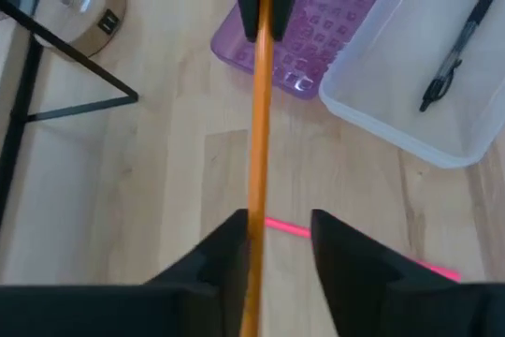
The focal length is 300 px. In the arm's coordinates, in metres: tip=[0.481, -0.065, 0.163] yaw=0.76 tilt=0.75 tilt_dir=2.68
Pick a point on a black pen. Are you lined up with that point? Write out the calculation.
Black pen: at (440, 85)
Where the gripper would land if it went straight down: (325, 255)
Error right in the picture ~ 0.106 m
Error up in the picture ~ 0.132 m
Picture right, in the arm's axes = (cos(yaw), sin(yaw)) = (cos(0.76), sin(0.76)) = (0.725, 0.689)
Picture up, in the arm's axes = (-sin(yaw), cos(yaw)) = (-0.689, 0.725)
Move = error right * picture right + error up * picture up = 0.106 * (0.725, 0.689) + 0.132 * (-0.689, 0.725) = (-0.014, 0.169) m
Goal = tip + move = (0.481, -0.065) + (-0.014, 0.169) = (0.467, 0.104) m
Distance to move = sqrt((-0.014)**2 + 0.169**2) = 0.170 m
Lined up (within 0.02 m)? 0.170 >= 0.02, so no
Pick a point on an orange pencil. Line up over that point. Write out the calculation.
Orange pencil: at (263, 76)
Where the gripper would land if it went straight down: (325, 255)
Error right in the picture ~ -0.002 m
Error up in the picture ~ 0.053 m
Picture right, in the arm's axes = (cos(yaw), sin(yaw)) = (cos(0.76), sin(0.76)) = (0.725, 0.689)
Picture up, in the arm's axes = (-sin(yaw), cos(yaw)) = (-0.689, 0.725)
Move = error right * picture right + error up * picture up = -0.002 * (0.725, 0.689) + 0.053 * (-0.689, 0.725) = (-0.038, 0.037) m
Goal = tip + move = (0.481, -0.065) + (-0.038, 0.037) = (0.443, -0.028) m
Distance to move = sqrt((-0.038)**2 + 0.037**2) = 0.053 m
Lined up already (within 0.02 m)? 0.053 >= 0.02, so no
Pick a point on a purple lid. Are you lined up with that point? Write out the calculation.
Purple lid: at (324, 21)
Where the gripper would land if it went straight down: (325, 255)
Error right in the picture ~ 0.020 m
Error up in the picture ~ 0.230 m
Picture right, in the arm's axes = (cos(yaw), sin(yaw)) = (cos(0.76), sin(0.76)) = (0.725, 0.689)
Picture up, in the arm's axes = (-sin(yaw), cos(yaw)) = (-0.689, 0.725)
Move = error right * picture right + error up * picture up = 0.020 * (0.725, 0.689) + 0.230 * (-0.689, 0.725) = (-0.144, 0.181) m
Goal = tip + move = (0.481, -0.065) + (-0.144, 0.181) = (0.337, 0.116) m
Distance to move = sqrt((-0.144)**2 + 0.181**2) = 0.231 m
Lined up (within 0.02 m)? 0.231 >= 0.02, so no
